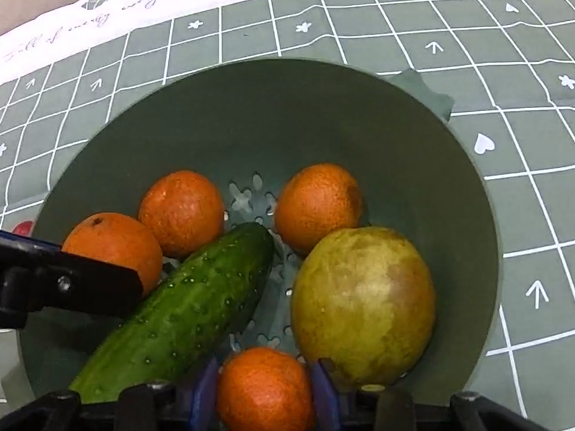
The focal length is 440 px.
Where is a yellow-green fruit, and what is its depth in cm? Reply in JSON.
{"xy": [361, 289], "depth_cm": 15.9}
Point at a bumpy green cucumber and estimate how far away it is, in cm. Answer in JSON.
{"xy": [213, 292], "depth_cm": 17.9}
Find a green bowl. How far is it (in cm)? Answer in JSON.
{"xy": [242, 123], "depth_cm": 22.1}
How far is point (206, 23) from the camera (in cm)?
35.5
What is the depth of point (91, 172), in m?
0.203
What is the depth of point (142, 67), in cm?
34.2
